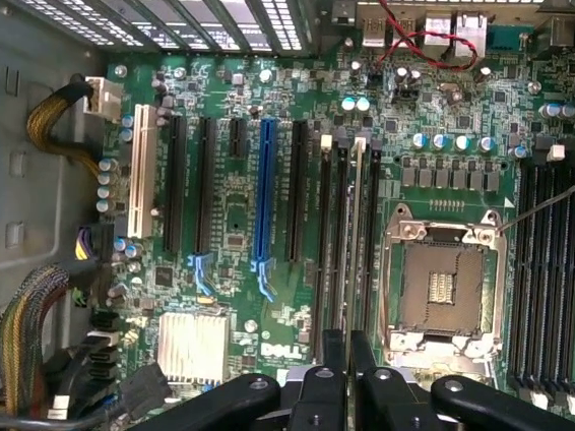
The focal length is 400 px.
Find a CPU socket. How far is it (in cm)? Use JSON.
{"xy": [440, 284], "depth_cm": 25.4}
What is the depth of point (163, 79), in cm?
26.9
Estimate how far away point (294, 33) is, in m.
0.222
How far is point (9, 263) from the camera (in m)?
0.212
